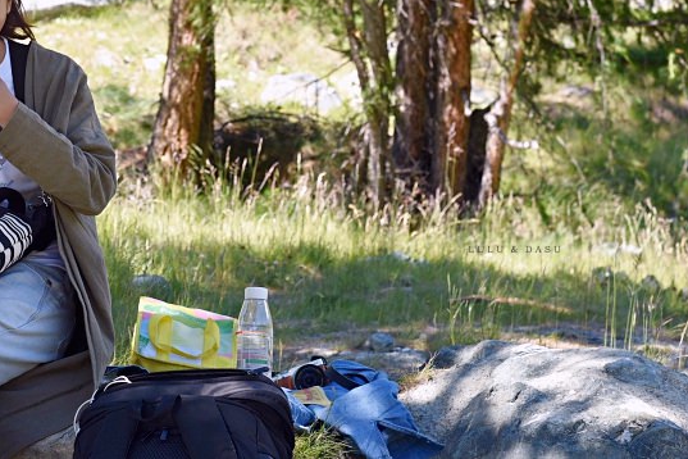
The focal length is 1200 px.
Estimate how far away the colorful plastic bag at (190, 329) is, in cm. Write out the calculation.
Endpoints: (133, 332), (236, 332)
Physical span ≈ 29.4 cm
Apparent span = 236 − 133 = 103 px
Depth = focal length × physical span / apparent span = 1200 × 29.4 / 103 = 342.5 cm
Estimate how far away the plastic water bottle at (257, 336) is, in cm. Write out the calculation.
Endpoints: (255, 286), (255, 370)
Physical span ≈ 25.8 cm
Apparent span = 370 − 286 = 84 px
Depth = focal length × physical span / apparent span = 1200 × 25.8 / 84 = 368.6 cm
